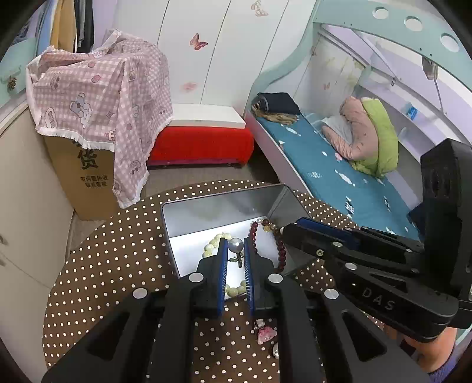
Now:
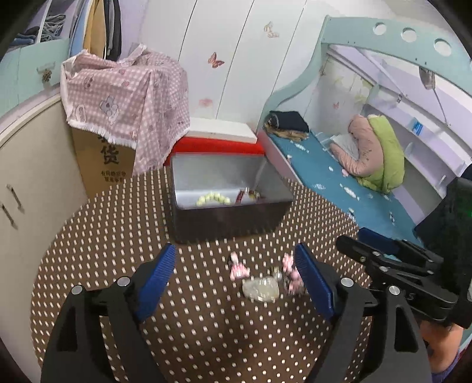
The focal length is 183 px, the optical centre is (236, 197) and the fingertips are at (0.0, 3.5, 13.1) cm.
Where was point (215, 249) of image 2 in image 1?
[236, 313]
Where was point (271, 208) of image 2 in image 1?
[302, 262]
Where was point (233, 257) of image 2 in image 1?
[259, 322]
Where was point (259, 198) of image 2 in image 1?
[276, 231]
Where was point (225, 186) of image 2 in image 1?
[233, 217]
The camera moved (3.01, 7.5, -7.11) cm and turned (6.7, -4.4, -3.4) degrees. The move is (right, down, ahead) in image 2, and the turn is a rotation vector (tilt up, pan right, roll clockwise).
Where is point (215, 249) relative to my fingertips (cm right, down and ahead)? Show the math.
In image 1: (236, 313)
Lens distortion: too large to triangulate
Estimated depth ≈ 21.9 cm
Right of the camera ≈ -2.7 cm
Down from the camera ≈ 6.4 cm
Offset = (right, down, depth) - fingertips = (-2.7, 6.4, 21.9) - (0.0, 3.5, 13.1) = (-2.7, 2.9, 8.8) cm
Would the fingertips close on that exact spot? no
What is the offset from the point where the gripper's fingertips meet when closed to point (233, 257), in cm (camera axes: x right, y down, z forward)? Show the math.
In image 1: (259, 322)
Lens distortion: too large to triangulate
Estimated depth ≈ 20.7 cm
Right of the camera ≈ -0.4 cm
Down from the camera ≈ 7.0 cm
Offset = (right, down, depth) - fingertips = (-0.4, 7.0, 20.7) - (0.0, 3.5, 13.1) = (-0.4, 3.5, 7.6) cm
Would the fingertips close on that exact spot? no
